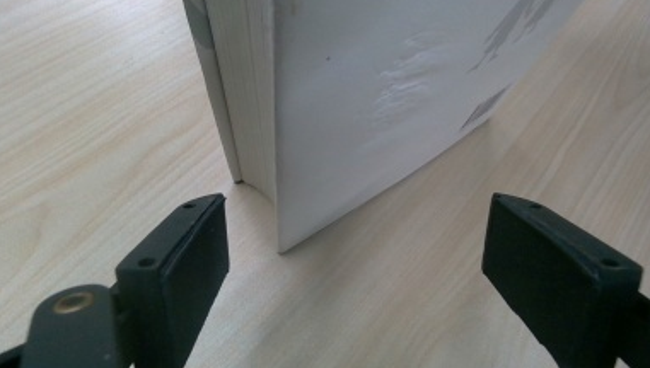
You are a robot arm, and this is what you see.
Range to the spot at pixel (507, 176) in mm? No need to be exact. 203 millimeters
Range to the spot at pixel (227, 166) in mm? No need to be exact. 188 millimeters
Range to the spot at pixel (417, 189) in mm? No need to be exact. 193 millimeters
Range to the spot at pixel (420, 264) in mm? No need to be exact. 175 millimeters
Range to the spot at pixel (422, 17) in mm? No need to be exact. 95 millimeters
Range to the spot at pixel (616, 201) in mm? No need to be exact. 202 millimeters
